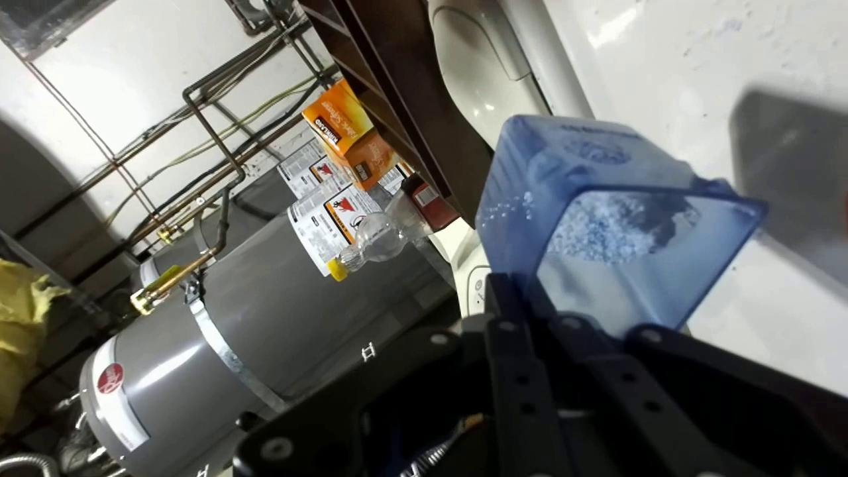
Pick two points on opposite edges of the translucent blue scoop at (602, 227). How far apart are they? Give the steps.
Actual size ≈ 8.2 cm
Endpoints: (491, 165), (711, 289)
Apparent size = √((711 - 491)² + (289 - 165)²) = 253 px
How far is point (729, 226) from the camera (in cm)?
14.2
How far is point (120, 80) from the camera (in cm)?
192.1
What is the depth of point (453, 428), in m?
0.12
